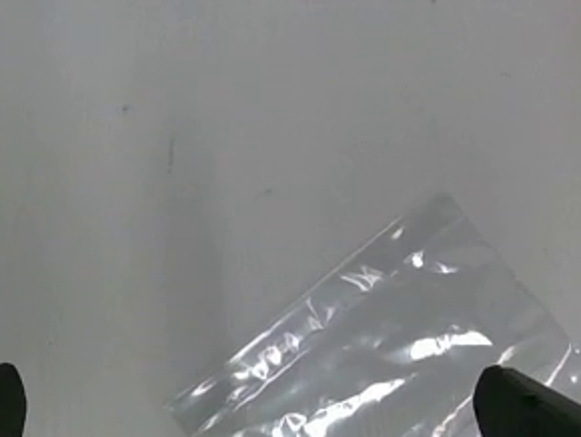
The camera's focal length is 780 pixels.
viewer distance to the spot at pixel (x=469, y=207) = 0.372 m
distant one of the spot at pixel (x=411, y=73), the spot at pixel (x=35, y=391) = The spot at pixel (x=411, y=73)
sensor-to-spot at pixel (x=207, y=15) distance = 0.378 m
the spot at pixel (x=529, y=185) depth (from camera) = 0.378 m
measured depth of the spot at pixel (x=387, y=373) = 0.350 m
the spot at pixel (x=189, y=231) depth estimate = 0.354 m
